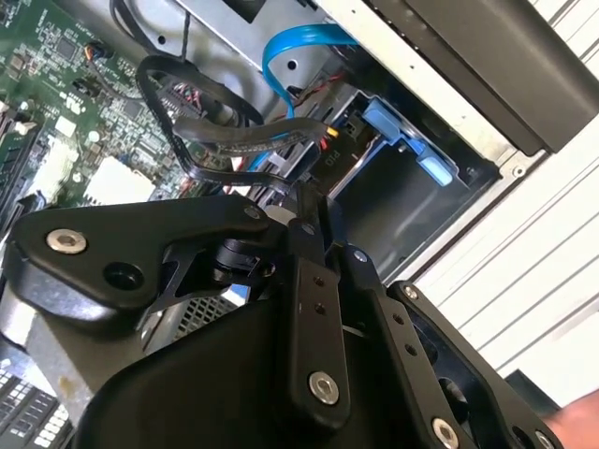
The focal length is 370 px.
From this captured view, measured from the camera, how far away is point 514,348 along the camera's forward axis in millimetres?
395

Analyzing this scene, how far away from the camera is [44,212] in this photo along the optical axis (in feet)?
0.245

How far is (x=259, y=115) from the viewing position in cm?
29.0

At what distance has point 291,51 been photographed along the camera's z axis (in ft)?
0.640

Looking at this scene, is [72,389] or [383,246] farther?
[383,246]

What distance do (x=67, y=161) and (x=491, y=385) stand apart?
0.329 metres

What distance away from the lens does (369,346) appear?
9.0 centimetres

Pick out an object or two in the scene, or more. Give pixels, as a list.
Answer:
- blue ribbon cable [291, 46]

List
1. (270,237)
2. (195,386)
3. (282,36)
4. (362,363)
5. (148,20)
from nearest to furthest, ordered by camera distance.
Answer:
1. (195,386)
2. (362,363)
3. (270,237)
4. (282,36)
5. (148,20)

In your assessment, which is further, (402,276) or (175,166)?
(175,166)

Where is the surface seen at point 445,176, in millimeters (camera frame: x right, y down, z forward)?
(63, -20, 157)

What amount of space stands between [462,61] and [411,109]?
0.087 ft

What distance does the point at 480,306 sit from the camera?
0.374 m

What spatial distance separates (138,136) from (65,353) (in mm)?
260

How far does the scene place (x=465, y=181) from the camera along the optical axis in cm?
16.7

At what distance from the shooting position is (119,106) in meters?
0.283

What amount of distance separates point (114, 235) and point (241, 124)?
0.734 feet

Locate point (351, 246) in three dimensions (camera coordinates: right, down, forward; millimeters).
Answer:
(19, 8, 132)
